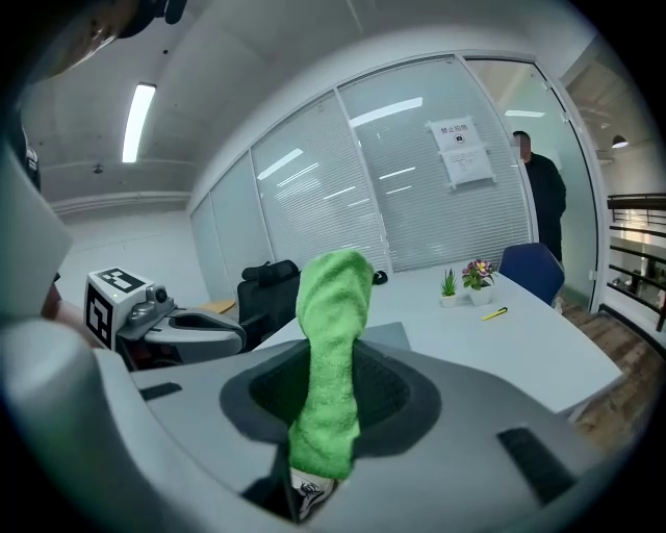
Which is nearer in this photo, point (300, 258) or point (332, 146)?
point (332, 146)

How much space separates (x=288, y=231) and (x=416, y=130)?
1309mm

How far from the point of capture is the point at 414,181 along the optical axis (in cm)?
90.6

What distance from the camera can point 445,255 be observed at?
36.21 inches

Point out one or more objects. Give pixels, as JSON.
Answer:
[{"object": "person", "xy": [540, 198]}]

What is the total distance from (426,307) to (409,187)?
806 mm

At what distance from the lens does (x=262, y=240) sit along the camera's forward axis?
5.190 feet

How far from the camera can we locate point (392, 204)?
100.6 centimetres

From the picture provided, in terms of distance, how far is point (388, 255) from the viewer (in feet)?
3.537

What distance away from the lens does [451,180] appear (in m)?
0.794

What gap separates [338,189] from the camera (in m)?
1.131

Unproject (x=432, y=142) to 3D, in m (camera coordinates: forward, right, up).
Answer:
(0.782, 0.666, 0.810)

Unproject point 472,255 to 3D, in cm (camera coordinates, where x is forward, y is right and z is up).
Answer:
(83.6, 93.4, 5.4)

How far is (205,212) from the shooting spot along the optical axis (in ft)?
6.787

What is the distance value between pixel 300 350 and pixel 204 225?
3.037 metres

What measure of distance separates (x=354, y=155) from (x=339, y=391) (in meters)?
1.292

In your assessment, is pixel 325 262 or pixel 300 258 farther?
pixel 300 258

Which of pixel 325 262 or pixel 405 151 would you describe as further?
pixel 405 151
